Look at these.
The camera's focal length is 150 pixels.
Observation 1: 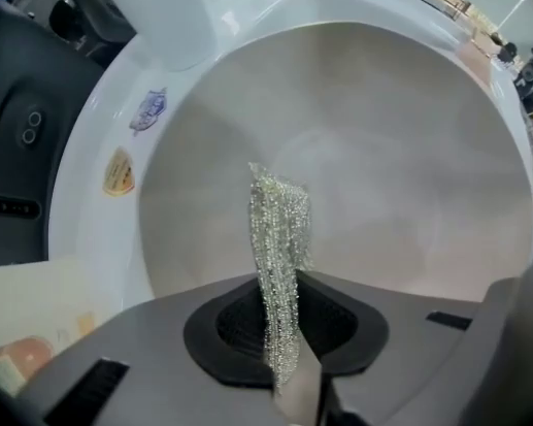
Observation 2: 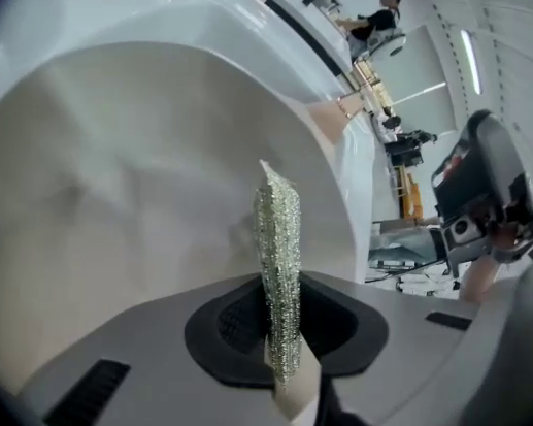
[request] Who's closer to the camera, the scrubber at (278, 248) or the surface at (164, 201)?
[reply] The scrubber at (278, 248).
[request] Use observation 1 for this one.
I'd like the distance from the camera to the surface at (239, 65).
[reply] 0.086 m.
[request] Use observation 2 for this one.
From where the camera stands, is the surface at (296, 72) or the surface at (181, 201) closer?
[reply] The surface at (181, 201).
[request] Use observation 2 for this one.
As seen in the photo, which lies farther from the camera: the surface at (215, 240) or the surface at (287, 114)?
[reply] The surface at (215, 240).
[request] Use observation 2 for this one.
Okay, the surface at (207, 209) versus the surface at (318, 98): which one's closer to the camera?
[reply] The surface at (207, 209).
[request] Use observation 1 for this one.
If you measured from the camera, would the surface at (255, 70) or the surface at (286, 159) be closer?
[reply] The surface at (255, 70).
